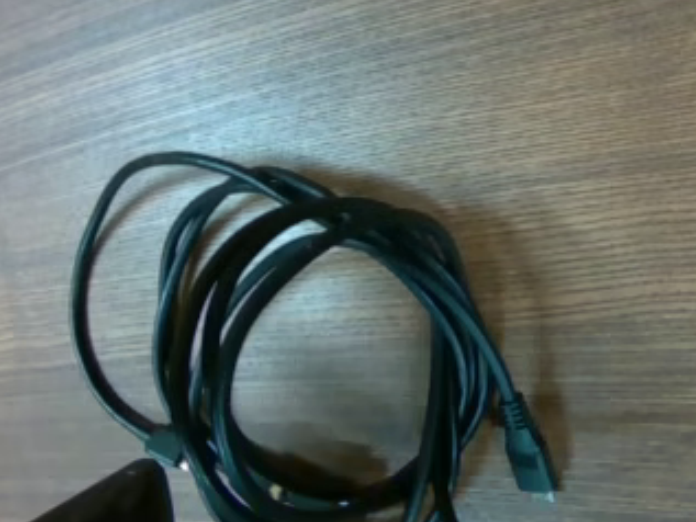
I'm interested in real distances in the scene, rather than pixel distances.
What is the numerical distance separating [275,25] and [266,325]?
0.429ft

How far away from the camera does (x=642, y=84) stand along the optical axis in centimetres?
23.6

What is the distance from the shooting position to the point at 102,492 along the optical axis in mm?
85

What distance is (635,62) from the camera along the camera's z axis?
23.6 centimetres

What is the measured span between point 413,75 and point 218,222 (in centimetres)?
11.3

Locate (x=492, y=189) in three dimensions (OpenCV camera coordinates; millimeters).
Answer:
(56, -27, 266)

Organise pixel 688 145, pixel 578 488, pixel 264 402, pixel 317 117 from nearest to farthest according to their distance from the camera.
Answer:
1. pixel 688 145
2. pixel 578 488
3. pixel 317 117
4. pixel 264 402

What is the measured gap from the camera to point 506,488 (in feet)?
0.88

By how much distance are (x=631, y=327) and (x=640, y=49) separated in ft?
0.32

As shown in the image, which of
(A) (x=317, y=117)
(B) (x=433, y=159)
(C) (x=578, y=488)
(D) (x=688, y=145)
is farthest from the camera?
(A) (x=317, y=117)

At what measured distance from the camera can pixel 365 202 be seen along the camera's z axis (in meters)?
0.27

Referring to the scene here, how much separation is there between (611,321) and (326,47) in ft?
0.53

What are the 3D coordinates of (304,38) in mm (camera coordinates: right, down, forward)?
(-18, -95, 306)

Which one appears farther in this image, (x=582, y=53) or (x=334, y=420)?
(x=334, y=420)

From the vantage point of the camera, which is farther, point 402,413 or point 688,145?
point 402,413

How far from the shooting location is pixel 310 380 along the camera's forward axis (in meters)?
0.31

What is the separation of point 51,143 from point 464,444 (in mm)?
259

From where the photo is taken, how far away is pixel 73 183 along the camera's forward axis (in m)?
0.38

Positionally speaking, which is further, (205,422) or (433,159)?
(205,422)

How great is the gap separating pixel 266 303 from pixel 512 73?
13.5cm

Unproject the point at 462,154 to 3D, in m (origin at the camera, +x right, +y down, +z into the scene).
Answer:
(0.045, -0.041, 0.272)

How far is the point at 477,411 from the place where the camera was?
26.3 cm

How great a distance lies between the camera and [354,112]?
295mm
